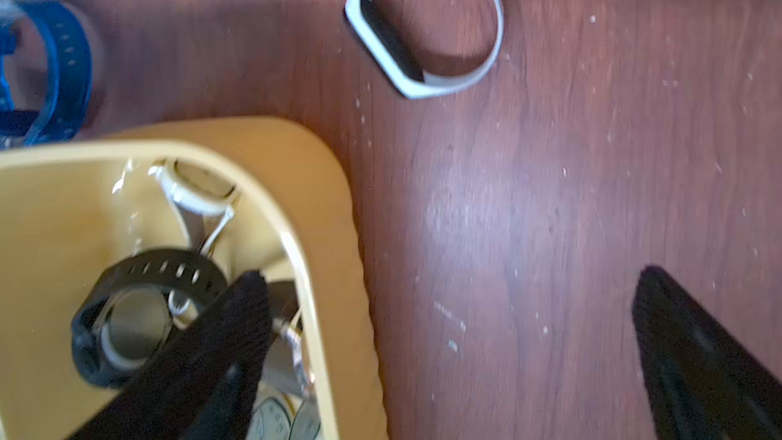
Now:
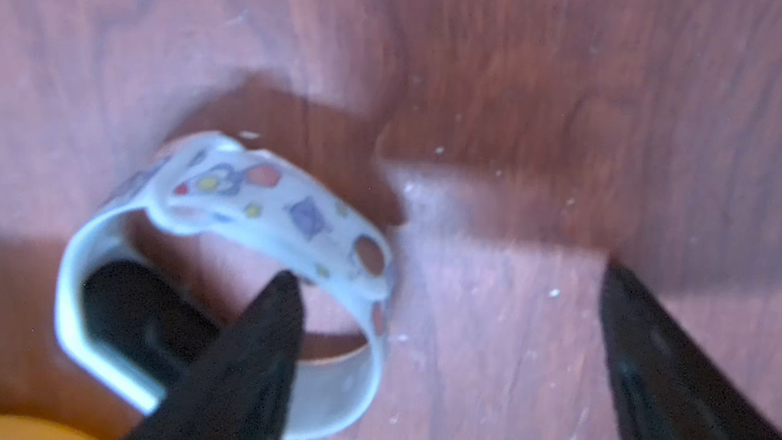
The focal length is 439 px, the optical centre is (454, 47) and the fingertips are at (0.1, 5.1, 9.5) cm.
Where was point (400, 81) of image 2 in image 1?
out of view
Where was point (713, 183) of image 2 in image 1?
out of view
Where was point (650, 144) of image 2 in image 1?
out of view
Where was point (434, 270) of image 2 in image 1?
[527, 5]
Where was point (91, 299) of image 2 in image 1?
[360, 4]
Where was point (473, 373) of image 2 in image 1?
[547, 83]
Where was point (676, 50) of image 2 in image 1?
out of view
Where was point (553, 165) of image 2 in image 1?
out of view
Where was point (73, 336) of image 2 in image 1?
[353, 15]
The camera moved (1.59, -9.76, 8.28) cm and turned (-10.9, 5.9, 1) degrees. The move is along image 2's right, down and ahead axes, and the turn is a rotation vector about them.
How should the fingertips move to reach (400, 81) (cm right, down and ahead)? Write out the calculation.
Same point in image 1: out of view, so can't triangulate
Depth ≈ 8.3 cm
Right of the camera = (x − centre x) × depth / focal length = (400 − 454) × 8.3 / 439 = -1.0 cm
Down from the camera = (y − centre y) × depth / focal length = (81 − 47) × 8.3 / 439 = 0.6 cm
From the fingertips = (right, down, depth) − fingertips = (-1.0, 0.6, 8.3) − (0.1, 5.1, 9.5) = (-1.1, -4.5, -1.2) cm
Would the fingertips close on that exact spot? no
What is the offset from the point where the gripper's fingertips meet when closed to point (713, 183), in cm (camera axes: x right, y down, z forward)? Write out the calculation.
Same point in image 1: out of view, so can't triangulate
Depth ≈ 8.7 cm
Right of the camera ≈ 5.2 cm
Down from the camera ≈ 2.5 cm
From the fingertips = (right, down, depth) − fingertips = (5.2, 2.5, 8.7) − (0.1, 5.1, 9.5) = (5.1, -2.6, -0.8) cm
Would the fingertips close on that exact spot? no
